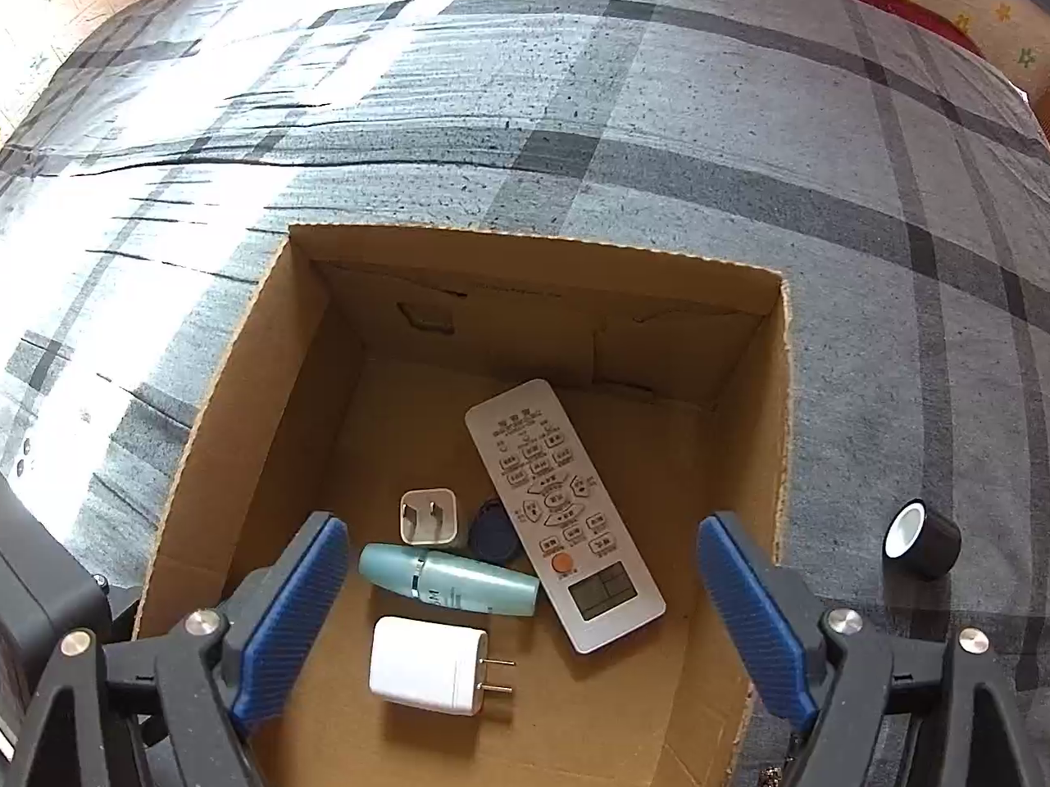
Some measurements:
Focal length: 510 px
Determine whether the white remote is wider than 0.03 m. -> Yes
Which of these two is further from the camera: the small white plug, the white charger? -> The small white plug
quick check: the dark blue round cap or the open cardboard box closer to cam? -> The open cardboard box
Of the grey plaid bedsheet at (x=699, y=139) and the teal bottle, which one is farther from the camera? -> The grey plaid bedsheet
